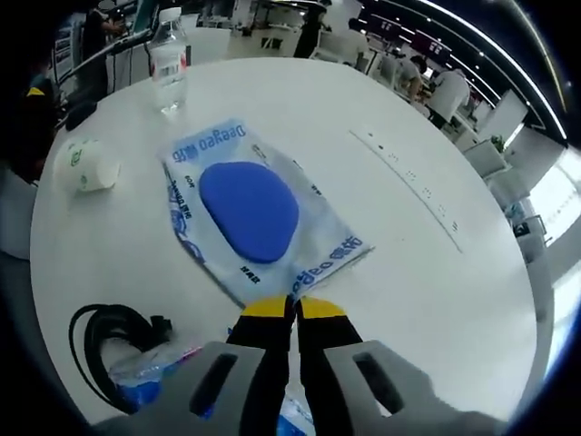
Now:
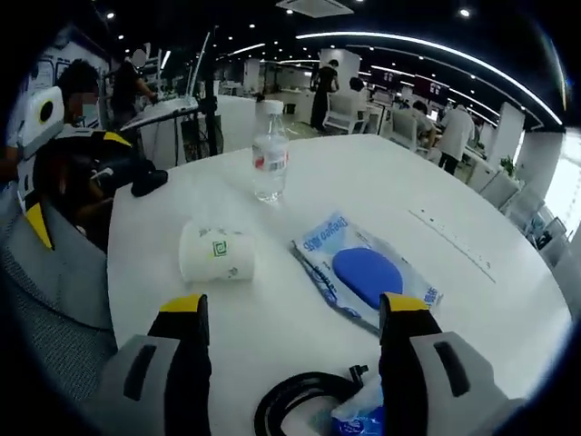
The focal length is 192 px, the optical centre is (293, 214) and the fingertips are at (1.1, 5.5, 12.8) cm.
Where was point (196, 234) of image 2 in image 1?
[67, 147]
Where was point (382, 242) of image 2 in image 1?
[288, 160]
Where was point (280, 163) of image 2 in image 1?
[172, 68]
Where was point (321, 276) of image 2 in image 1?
[176, 194]
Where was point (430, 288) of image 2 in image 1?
[350, 237]
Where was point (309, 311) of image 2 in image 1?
[149, 235]
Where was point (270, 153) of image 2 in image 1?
[159, 58]
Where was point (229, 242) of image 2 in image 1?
[83, 150]
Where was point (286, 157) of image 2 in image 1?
[181, 61]
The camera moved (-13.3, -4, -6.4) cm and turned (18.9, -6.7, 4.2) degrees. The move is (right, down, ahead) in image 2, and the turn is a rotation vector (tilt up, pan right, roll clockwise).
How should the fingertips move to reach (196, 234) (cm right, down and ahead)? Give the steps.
In image 1: (67, 147)
Lens distortion: too large to triangulate
Depth ≈ 19.1 cm
Right of the camera ≈ -10.6 cm
Down from the camera ≈ 2.2 cm
Offset = (right, down, depth) - fingertips = (-10.6, 2.2, 19.1) - (1.1, 5.5, 12.8) = (-11.7, -3.3, 6.3) cm
Between the fingers? no
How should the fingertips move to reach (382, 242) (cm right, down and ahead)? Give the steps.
In image 1: (288, 160)
Lens distortion: too large to triangulate
Depth ≈ 27.9 cm
Right of the camera ≈ 14.1 cm
Down from the camera ≈ 4.4 cm
Offset = (right, down, depth) - fingertips = (14.1, 4.4, 27.9) - (1.1, 5.5, 12.8) = (13.0, -1.1, 15.1) cm
Between the fingers? no
